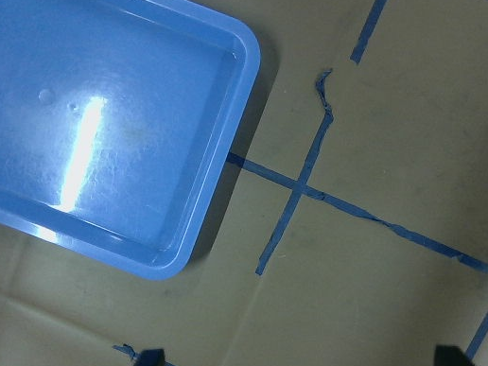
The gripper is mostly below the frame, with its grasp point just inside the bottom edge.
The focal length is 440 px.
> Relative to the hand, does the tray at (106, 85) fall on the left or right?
Left
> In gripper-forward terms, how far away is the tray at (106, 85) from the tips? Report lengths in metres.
0.297 metres
